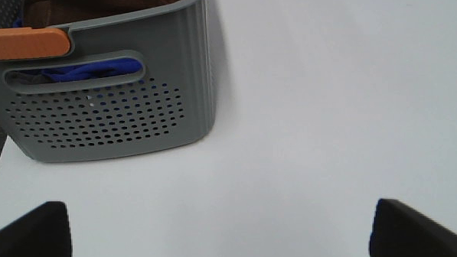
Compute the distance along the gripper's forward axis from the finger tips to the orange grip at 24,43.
about 0.202 m
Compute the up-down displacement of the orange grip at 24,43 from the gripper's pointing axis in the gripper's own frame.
0.028 m up
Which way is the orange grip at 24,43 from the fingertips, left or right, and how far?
0.151 m to the left
